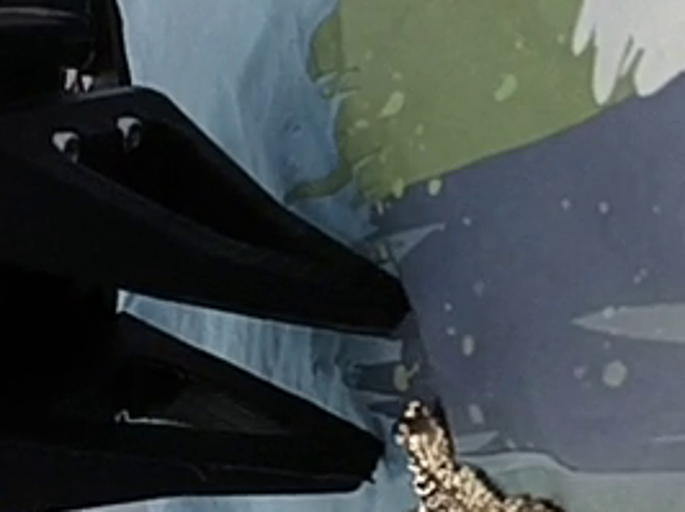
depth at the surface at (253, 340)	23.2 cm
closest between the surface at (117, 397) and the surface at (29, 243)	The surface at (29, 243)
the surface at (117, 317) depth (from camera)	19.7 cm
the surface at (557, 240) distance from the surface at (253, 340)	13.3 cm
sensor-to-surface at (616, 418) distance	10.2 cm
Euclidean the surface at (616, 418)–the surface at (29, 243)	9.1 cm
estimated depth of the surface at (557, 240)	11.2 cm
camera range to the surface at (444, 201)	13.7 cm
